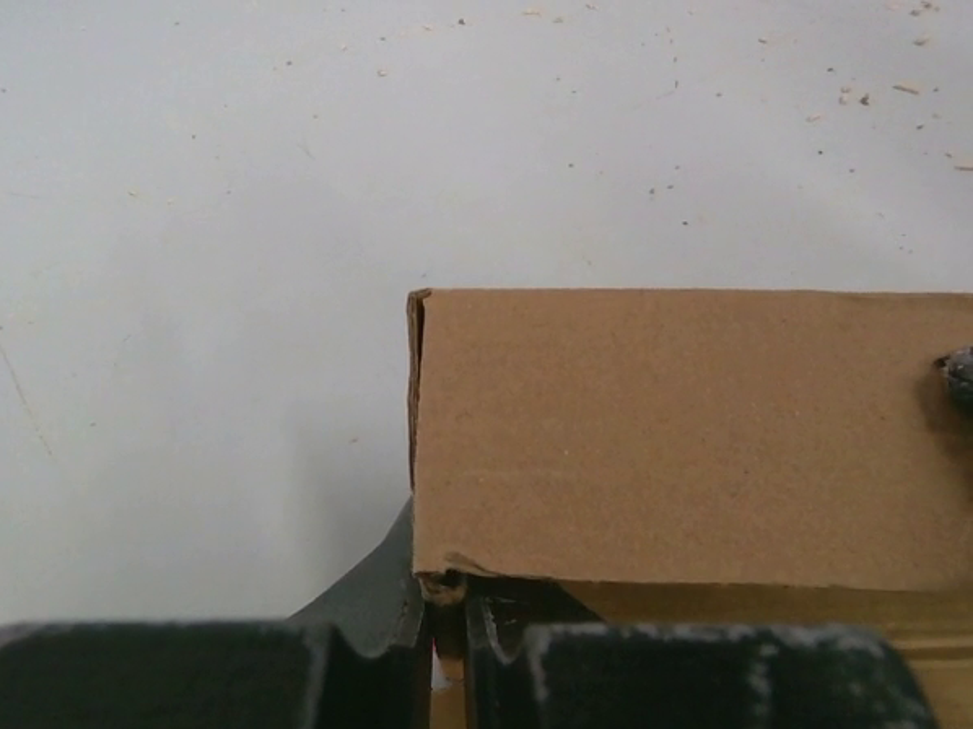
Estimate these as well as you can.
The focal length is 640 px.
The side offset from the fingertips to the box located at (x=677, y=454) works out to 3 cm right.
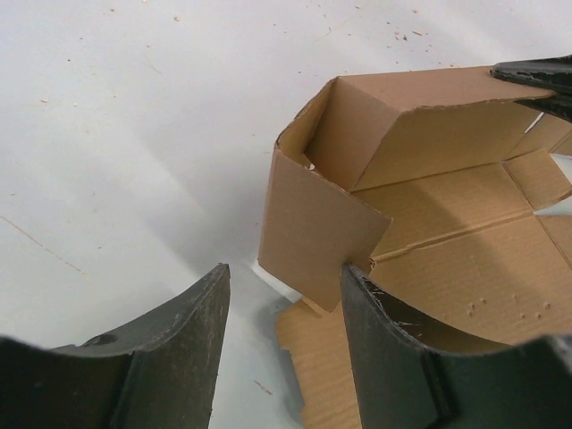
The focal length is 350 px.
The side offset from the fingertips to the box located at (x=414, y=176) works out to 9 cm right.
